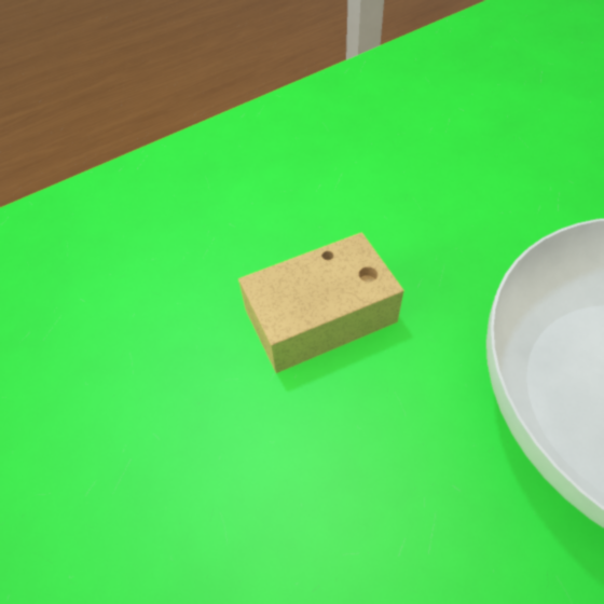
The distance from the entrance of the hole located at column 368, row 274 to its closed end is 0.4 inches.
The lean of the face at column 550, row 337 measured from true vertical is 90 deg.
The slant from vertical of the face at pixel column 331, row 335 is 0 deg.
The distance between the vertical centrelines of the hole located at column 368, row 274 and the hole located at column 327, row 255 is 1.4 inches.
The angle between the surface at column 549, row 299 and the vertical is 53 deg.
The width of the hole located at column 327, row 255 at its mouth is 0.4 inches.
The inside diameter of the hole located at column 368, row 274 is 0.6 inches.
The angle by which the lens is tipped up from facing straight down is 35 deg.
